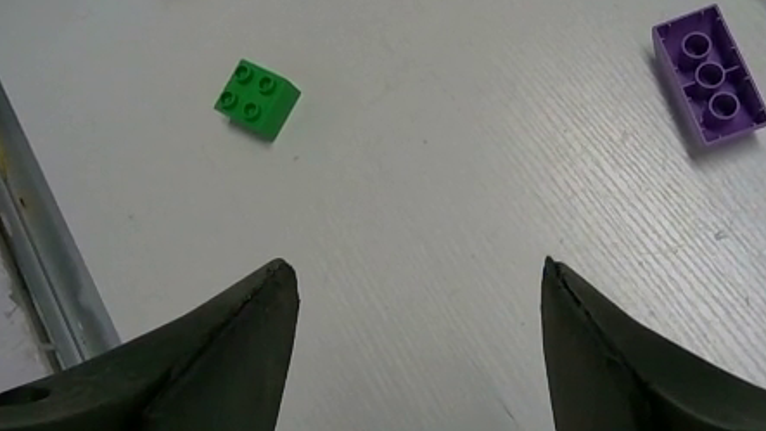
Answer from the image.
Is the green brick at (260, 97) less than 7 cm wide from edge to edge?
Yes.
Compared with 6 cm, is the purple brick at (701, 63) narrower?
Yes.
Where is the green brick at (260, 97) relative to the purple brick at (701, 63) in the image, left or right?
left
